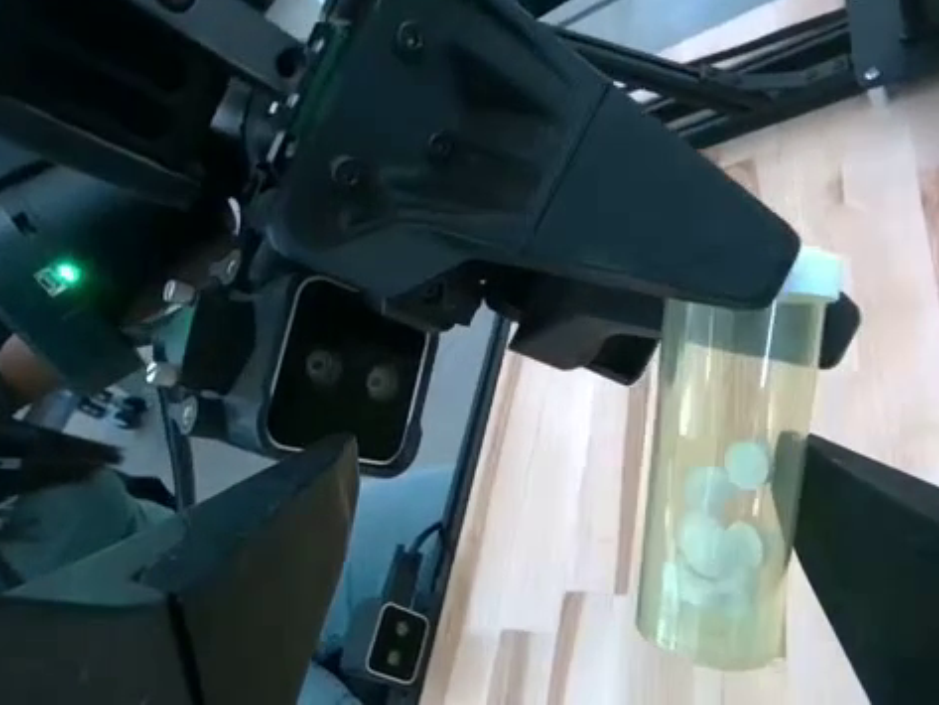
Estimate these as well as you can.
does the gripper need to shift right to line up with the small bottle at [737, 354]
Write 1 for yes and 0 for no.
1
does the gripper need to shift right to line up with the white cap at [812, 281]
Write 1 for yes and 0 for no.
1
